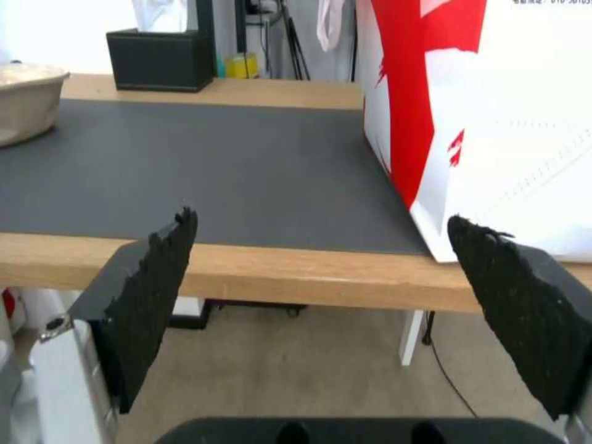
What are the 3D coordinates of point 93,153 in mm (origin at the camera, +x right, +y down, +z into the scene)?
(-301, -79, 441)

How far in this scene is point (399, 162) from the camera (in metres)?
0.283

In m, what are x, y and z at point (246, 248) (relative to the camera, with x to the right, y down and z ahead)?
(-0.045, 0.017, 0.273)

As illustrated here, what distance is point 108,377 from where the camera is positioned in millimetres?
76

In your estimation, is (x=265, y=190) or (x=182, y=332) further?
(x=182, y=332)

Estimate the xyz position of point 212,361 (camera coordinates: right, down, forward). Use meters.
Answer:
(-0.342, 0.422, 1.222)

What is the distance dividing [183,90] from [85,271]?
51.9cm

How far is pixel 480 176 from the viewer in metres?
0.225

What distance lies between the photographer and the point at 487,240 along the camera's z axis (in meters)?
0.099

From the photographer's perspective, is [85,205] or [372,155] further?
[372,155]

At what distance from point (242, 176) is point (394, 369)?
107.7cm

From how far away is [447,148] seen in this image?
8.69 inches

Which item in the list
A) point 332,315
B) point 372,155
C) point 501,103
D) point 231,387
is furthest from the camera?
point 332,315

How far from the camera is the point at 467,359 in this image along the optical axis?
4.050ft

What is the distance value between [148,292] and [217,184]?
11.32 inches

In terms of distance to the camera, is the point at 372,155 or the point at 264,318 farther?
the point at 264,318

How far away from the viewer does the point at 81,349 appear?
0.215ft

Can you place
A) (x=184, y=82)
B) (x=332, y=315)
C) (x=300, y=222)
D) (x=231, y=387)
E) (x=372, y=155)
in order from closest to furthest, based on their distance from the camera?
1. (x=300, y=222)
2. (x=372, y=155)
3. (x=184, y=82)
4. (x=231, y=387)
5. (x=332, y=315)

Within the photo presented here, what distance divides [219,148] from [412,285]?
329mm

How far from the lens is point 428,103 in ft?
0.750

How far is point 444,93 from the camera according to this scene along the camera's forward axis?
0.213 m

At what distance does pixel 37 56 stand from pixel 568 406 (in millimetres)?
1197

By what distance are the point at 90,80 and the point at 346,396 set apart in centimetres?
111.7
